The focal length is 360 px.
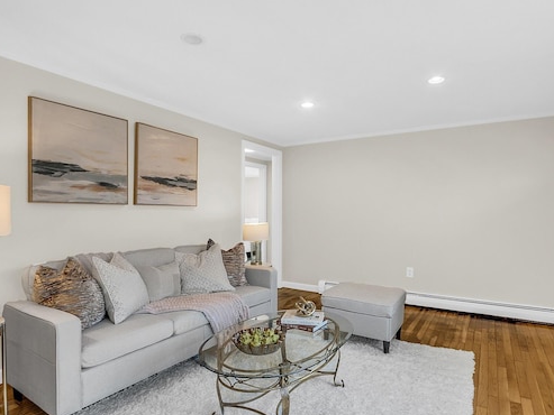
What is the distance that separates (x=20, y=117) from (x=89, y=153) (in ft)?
1.76

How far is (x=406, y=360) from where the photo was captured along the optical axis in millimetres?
2916

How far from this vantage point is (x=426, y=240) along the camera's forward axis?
4657 mm

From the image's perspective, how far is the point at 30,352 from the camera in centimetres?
208

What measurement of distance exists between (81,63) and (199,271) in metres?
1.92

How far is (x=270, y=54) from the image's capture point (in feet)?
8.47

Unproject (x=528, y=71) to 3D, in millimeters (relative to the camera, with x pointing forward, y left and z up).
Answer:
(2848, -1971, 1069)

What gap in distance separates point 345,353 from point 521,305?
245 centimetres

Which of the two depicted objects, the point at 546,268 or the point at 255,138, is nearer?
the point at 546,268

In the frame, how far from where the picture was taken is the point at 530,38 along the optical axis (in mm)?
2322

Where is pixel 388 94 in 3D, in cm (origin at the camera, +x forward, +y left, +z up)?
(342, -105, 106)

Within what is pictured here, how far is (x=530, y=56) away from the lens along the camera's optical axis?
2584 mm

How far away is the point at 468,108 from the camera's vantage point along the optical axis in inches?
151

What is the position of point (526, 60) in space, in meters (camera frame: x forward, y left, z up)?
(2.64, -1.81, 1.07)

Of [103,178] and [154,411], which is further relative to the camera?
[103,178]

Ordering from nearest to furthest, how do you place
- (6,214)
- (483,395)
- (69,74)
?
1. (6,214)
2. (483,395)
3. (69,74)

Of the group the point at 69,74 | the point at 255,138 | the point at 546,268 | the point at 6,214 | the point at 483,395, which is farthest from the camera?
the point at 255,138

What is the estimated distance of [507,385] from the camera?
2.55 meters

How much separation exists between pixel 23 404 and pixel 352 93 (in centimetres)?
346

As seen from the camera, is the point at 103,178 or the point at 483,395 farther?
the point at 103,178

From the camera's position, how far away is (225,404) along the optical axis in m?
2.07

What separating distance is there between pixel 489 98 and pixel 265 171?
4013 mm

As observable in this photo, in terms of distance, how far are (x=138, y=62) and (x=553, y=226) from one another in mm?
4440
